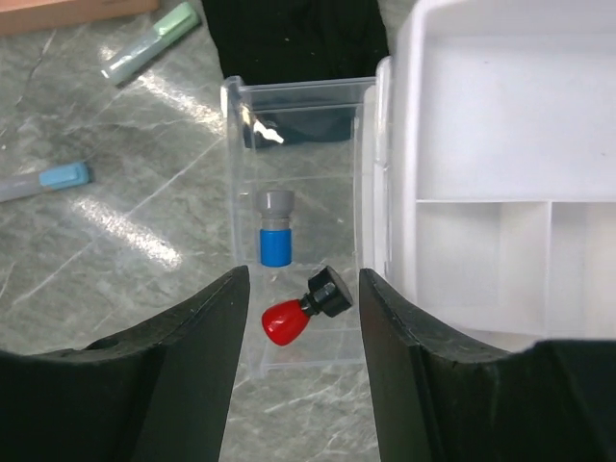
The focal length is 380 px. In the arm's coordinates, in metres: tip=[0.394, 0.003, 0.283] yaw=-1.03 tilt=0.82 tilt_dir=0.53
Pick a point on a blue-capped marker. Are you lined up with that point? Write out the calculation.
Blue-capped marker: at (274, 204)
Going straight down, the gripper lands at: (311, 232)
Gap right in the image ~ -0.029 m
Gap up in the image ~ 0.029 m
Image right, in the arm's axes = (cos(yaw), sin(yaw)) = (cos(-1.03), sin(-1.03)) = (0.515, -0.857)
Image up, in the arm's axes = (-sin(yaw), cos(yaw)) = (0.857, 0.515)
Move = gap right * image right + gap up * image up = -0.029 * (0.515, -0.857) + 0.029 * (0.857, 0.515) = (0.010, 0.040) m
Target = tip + move = (0.394, 0.003) + (0.010, 0.040) = (0.404, 0.043) m
Length of the move = sqrt(0.010**2 + 0.040**2) = 0.041 m
Lined up (within 0.02 m)? 0.041 >= 0.02, so no
